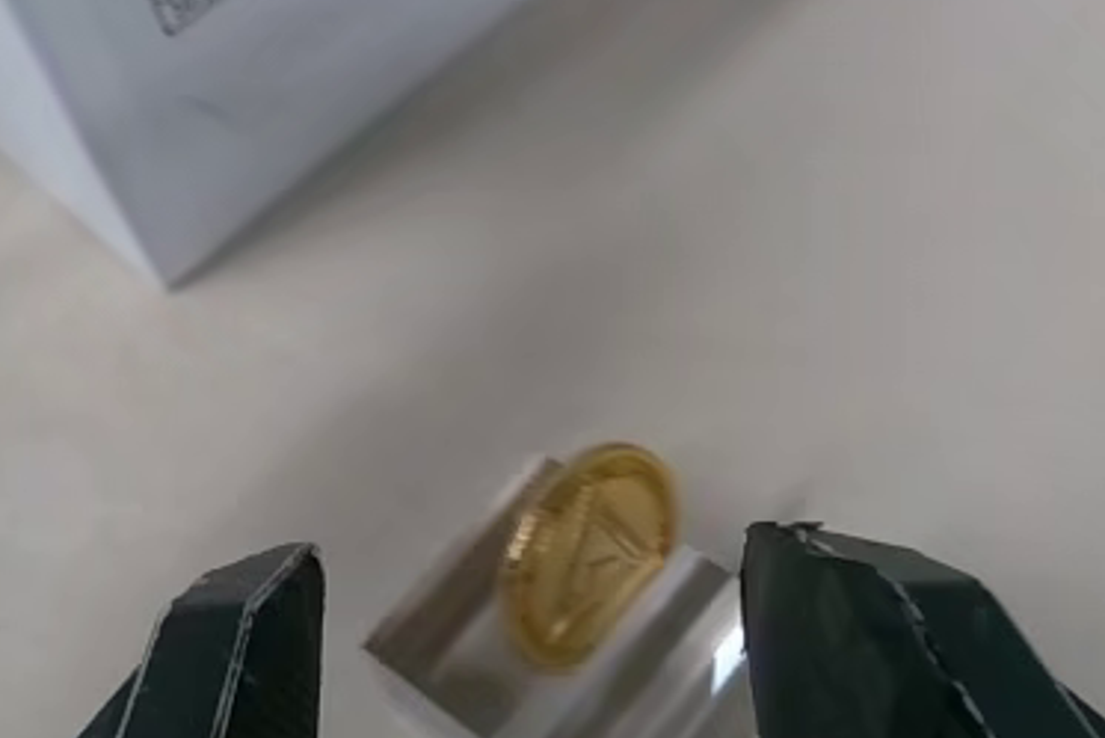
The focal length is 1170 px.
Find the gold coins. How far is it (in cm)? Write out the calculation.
Location: (591, 552)
Endpoints: (510, 639), (659, 462)
Size in pixels = sqrt((659 - 510)**2 + (639 - 462)**2) = 231 px
Physical size ~ 2.5 cm
Distance = focal length * physical size / size in pixels = 1170 * 2.5 / 231 = 12.7 cm
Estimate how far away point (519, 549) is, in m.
0.122
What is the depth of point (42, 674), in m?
0.138
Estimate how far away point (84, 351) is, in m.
0.164
